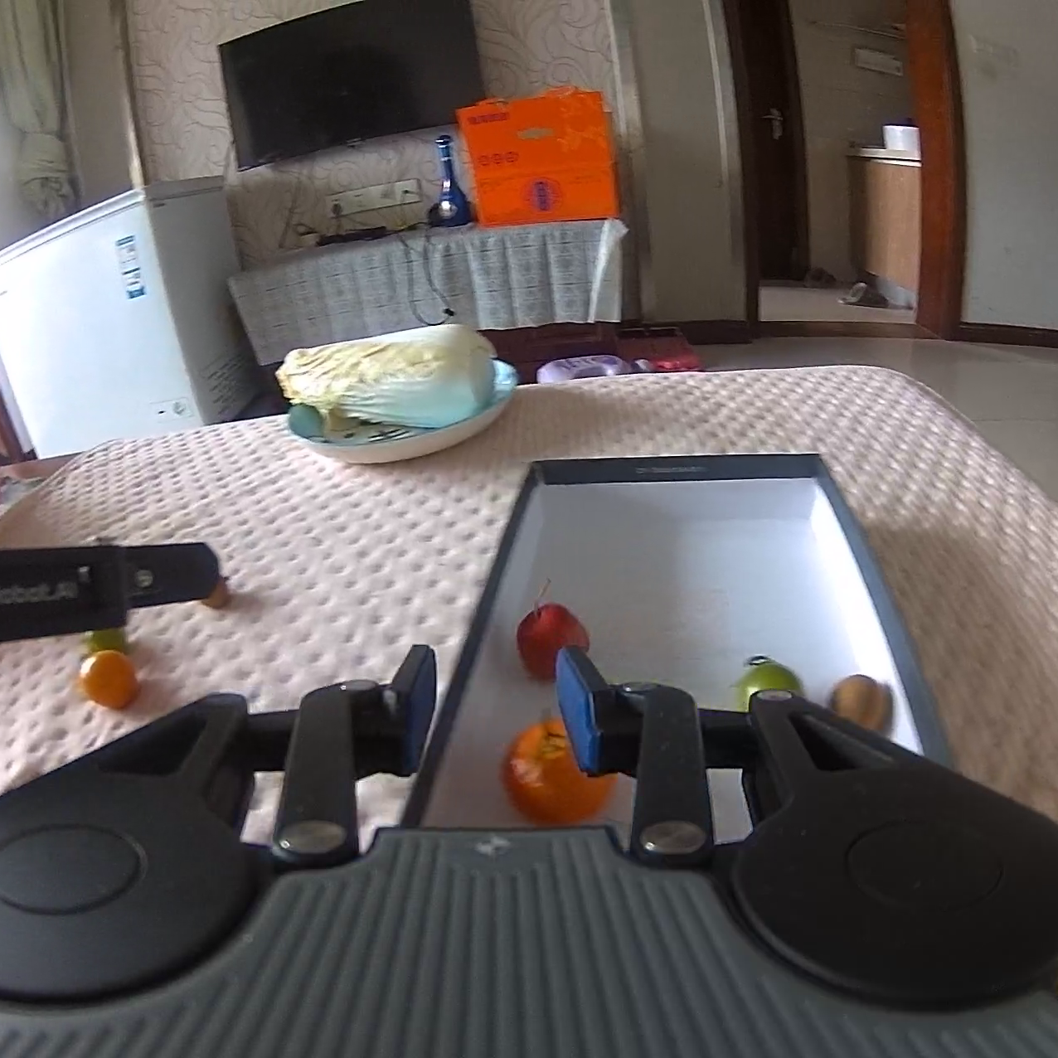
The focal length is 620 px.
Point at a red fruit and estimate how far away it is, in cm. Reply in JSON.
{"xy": [551, 627], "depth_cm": 25.5}
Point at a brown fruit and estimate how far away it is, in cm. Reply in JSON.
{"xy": [860, 697], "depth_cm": 19.2}
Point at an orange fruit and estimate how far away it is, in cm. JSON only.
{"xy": [109, 679], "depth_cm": 26.4}
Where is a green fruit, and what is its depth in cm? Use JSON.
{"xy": [764, 672], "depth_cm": 21.1}
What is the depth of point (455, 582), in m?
0.336
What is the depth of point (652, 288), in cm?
200.6
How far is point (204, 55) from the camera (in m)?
1.628
